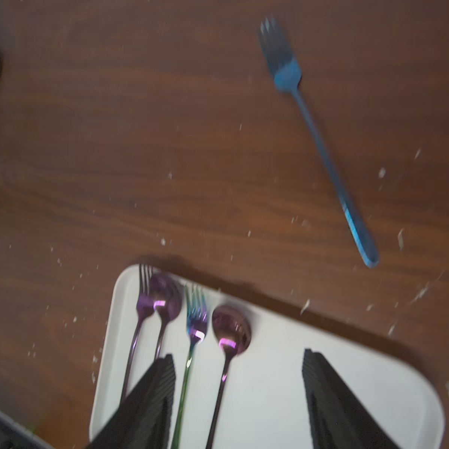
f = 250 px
[INFO] gripper centering move for the tray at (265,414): right 3.4 centimetres, down 15.5 centimetres
[INFO] depth to the tray: 22.7 centimetres
[INFO] the iridescent fork at (197,315) distance (gripper tips): 15.9 centimetres
[INFO] jaw tip to the blue fork at (277,52) distance: 23.9 centimetres
